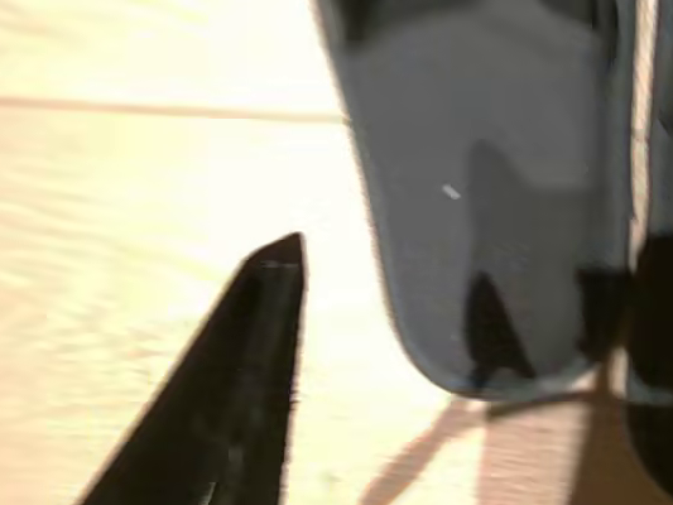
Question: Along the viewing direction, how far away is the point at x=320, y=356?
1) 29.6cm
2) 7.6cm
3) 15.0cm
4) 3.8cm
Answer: 1) 29.6cm

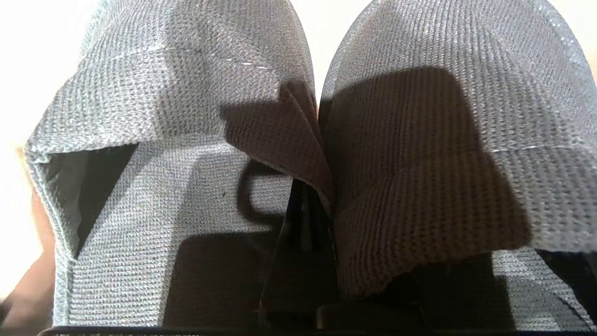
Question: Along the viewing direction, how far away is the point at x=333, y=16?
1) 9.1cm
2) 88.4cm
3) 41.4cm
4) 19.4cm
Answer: 3) 41.4cm

